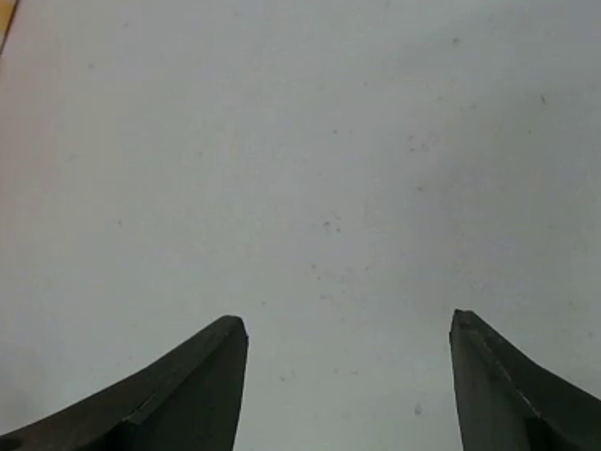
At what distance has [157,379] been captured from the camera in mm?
103

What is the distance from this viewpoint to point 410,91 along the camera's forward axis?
0.26 meters

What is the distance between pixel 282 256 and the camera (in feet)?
0.97

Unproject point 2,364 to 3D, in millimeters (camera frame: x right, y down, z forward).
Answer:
(-215, 101, 469)

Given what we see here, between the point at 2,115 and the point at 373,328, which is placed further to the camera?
the point at 2,115

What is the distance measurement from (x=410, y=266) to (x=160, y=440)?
173 millimetres

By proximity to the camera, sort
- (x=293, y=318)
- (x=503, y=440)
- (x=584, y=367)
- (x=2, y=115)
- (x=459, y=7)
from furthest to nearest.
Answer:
(x=2, y=115) > (x=293, y=318) > (x=459, y=7) > (x=584, y=367) > (x=503, y=440)

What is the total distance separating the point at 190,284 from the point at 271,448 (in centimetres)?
9.9

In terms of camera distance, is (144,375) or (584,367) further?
(584,367)

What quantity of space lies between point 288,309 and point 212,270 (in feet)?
0.19

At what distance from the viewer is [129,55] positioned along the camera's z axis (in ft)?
1.33

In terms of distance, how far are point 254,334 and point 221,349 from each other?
0.18m

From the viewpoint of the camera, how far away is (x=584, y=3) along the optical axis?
216 millimetres

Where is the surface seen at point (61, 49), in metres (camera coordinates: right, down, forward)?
(-0.169, -0.125, 0.465)

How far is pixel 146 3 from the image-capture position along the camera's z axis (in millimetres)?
400

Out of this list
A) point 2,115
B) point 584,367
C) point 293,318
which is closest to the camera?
point 584,367

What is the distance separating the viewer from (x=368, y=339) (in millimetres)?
256

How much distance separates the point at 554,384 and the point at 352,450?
0.18m

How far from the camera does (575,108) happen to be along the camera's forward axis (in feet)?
0.70

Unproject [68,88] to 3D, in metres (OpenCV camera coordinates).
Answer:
(-0.160, -0.094, 0.450)

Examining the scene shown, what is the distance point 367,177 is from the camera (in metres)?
0.27

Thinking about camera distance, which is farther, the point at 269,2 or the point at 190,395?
the point at 269,2

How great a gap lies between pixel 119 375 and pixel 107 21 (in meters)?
0.23
